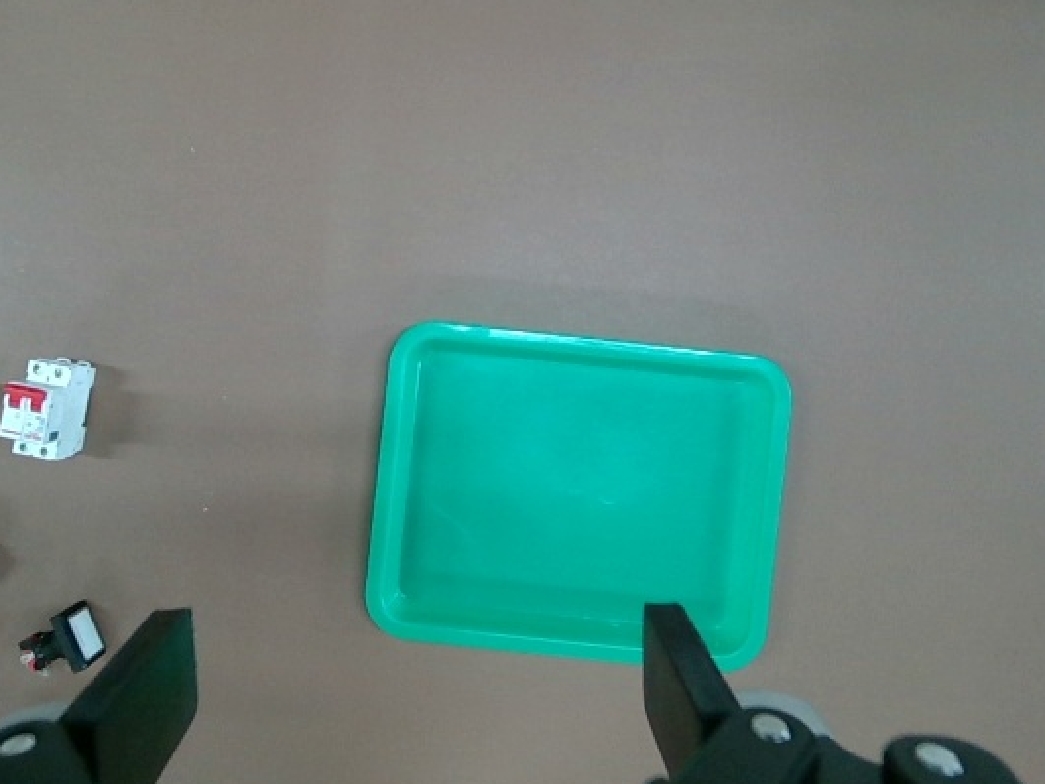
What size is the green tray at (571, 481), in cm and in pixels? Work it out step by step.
True size ~ 33.2 cm
Edges: (379, 476), (778, 518)
Size in the image = sqrt((778 - 379)**2 + (518 - 476)**2) = 401 px
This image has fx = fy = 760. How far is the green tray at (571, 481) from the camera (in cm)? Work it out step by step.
Depth = focal length * true size / size in the image = 760 * 33.2 / 401 = 62.9 cm
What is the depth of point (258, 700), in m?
0.66
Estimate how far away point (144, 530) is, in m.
0.66
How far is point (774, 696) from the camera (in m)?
0.65
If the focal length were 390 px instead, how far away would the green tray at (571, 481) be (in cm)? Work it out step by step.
Depth = focal length * true size / size in the image = 390 * 33.2 / 401 = 32.3 cm
